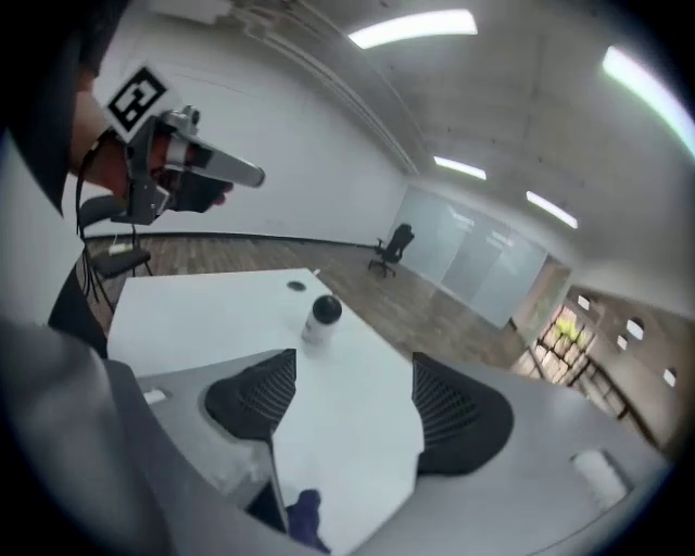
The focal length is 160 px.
the disc at [297, 287] distance from viewpoint: 0.50 m.
the point at [351, 323] distance from viewpoint: 0.44 m.
the point at [269, 210] distance from viewpoint: 2.37 m.
the point at [452, 141] distance from viewpoint: 2.68 m.
the point at [251, 220] distance from viewpoint: 2.26 m.
the point at [276, 289] distance from viewpoint: 0.45 m.
camera range to the point at [274, 336]: 0.31 m.
